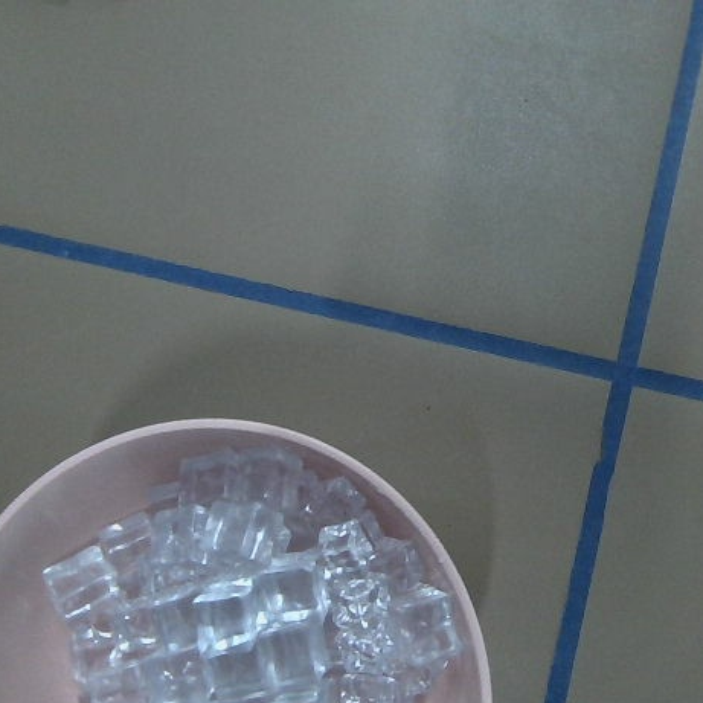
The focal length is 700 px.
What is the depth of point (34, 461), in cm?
35.8
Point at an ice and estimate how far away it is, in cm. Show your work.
Location: (229, 616)
Endpoints: (196, 621), (262, 608)
Size in pixels = sqrt((262 - 196)^2 + (621 - 608)^2) = 67 px
Real size ≈ 2.8 cm
Distance from the camera = focal length * real size / size in pixels = 700 * 2.8 / 67 = 29.3 cm
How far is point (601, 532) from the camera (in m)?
0.342
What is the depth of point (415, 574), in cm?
29.5
